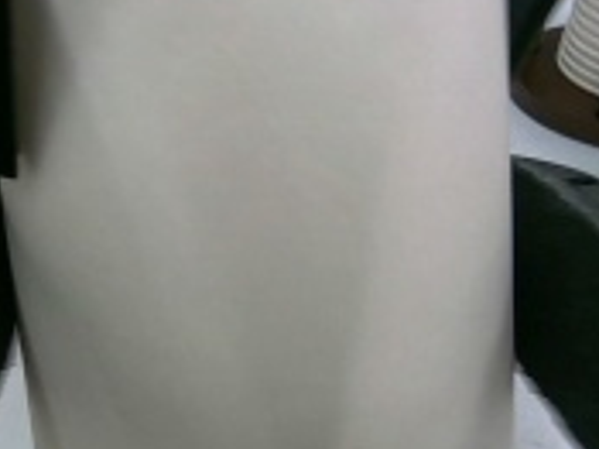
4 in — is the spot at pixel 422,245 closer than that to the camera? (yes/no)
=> yes
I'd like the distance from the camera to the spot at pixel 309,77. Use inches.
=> 2.8 in
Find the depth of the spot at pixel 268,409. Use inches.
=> 3.2 in
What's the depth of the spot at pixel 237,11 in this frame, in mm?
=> 68 mm
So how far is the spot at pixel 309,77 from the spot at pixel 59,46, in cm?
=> 2.5 cm
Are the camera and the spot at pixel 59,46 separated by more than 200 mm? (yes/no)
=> no
